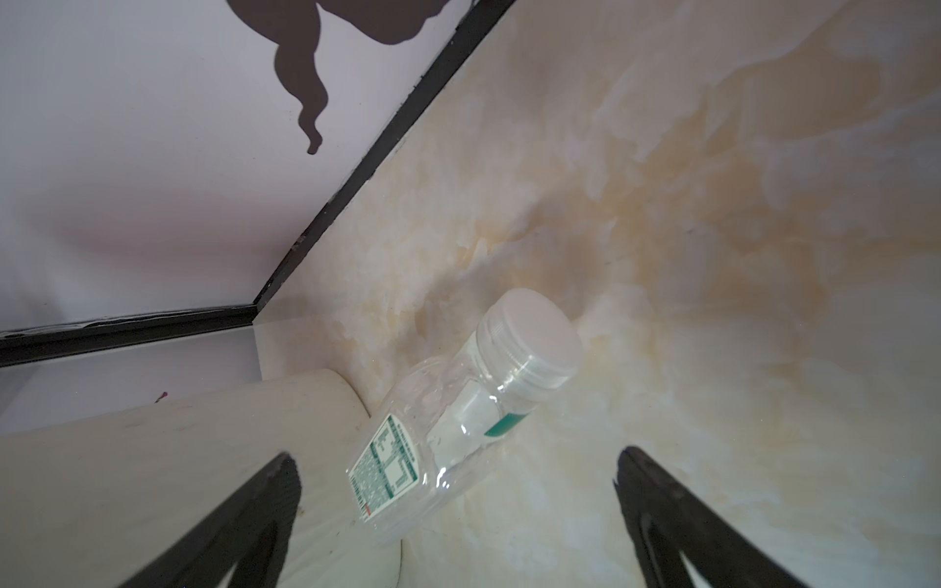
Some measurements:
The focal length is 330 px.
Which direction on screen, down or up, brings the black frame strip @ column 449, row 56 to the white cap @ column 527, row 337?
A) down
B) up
A)
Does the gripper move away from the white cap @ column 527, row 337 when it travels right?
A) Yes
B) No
B)
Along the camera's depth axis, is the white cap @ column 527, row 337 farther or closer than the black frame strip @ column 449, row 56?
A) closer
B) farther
A)
